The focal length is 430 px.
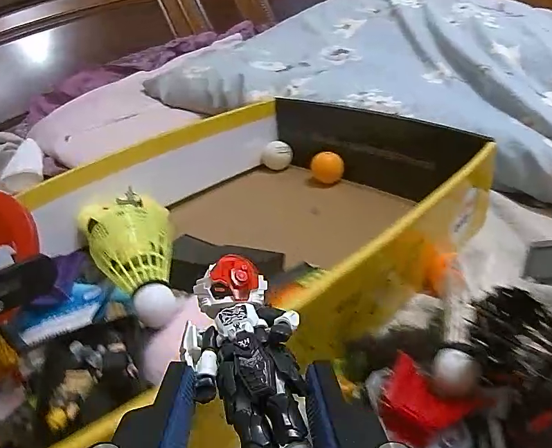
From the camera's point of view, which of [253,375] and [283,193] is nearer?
[253,375]

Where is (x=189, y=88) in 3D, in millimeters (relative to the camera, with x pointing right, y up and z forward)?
(-165, 266, 790)

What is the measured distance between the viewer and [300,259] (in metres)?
0.39

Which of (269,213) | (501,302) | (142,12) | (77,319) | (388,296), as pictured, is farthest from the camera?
(142,12)

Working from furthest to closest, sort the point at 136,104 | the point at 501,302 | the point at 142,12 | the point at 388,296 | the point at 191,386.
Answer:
the point at 142,12 → the point at 136,104 → the point at 388,296 → the point at 501,302 → the point at 191,386

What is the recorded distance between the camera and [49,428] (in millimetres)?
178

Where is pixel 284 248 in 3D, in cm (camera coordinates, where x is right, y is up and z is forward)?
(0.8, -2.4, 41.3)

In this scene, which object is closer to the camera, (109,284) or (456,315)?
(456,315)

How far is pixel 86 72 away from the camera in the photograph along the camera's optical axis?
91.4 cm

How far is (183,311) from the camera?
0.25 m

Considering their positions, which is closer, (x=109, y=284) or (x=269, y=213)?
(x=109, y=284)

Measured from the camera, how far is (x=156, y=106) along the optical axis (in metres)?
0.81

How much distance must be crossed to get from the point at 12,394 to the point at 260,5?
1337 millimetres

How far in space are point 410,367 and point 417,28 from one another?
2.341ft

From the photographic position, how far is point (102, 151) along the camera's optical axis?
66.8 centimetres

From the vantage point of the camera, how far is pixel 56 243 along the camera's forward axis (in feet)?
1.36

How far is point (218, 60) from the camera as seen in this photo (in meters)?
0.82

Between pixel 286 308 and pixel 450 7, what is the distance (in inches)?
31.22

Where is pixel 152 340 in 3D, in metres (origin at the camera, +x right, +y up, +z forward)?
(-0.073, -0.068, 0.238)

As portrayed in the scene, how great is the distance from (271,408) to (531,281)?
0.32 m

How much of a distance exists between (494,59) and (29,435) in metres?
0.75

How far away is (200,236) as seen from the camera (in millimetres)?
450

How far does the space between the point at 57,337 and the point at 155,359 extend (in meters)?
0.08
